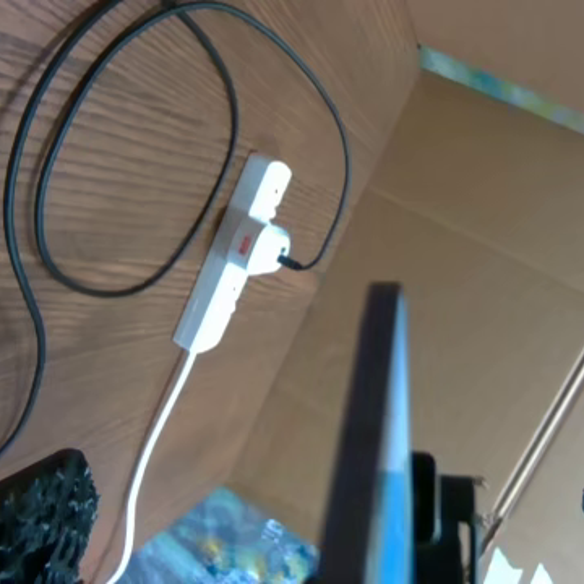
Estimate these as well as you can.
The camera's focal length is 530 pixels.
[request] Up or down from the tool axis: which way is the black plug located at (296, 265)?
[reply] down
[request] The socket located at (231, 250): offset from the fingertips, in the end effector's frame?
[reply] 11.3 centimetres to the left, 10.7 centimetres down, 38.2 centimetres forward
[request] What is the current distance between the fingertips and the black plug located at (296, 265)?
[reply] 42.1 centimetres
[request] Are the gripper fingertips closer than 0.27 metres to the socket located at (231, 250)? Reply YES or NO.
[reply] NO
